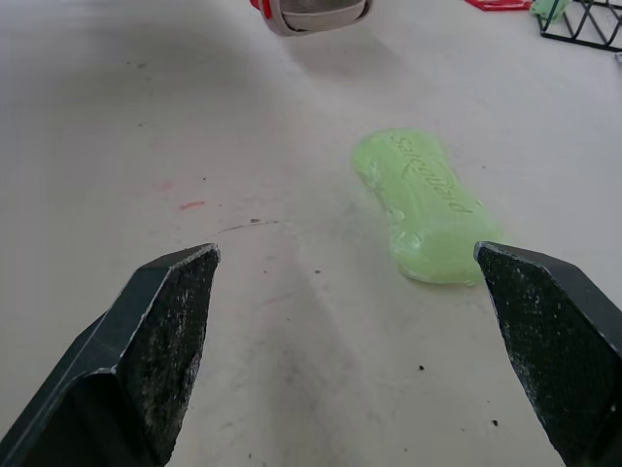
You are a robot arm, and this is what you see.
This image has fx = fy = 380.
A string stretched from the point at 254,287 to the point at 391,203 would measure 0.068 m.
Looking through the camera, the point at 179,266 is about 0.077 m away.
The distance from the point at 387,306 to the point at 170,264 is 0.092 m.
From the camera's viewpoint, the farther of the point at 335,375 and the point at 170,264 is the point at 335,375.
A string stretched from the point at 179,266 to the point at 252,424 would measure 0.062 m.
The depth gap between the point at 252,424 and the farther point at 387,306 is 0.034 m.
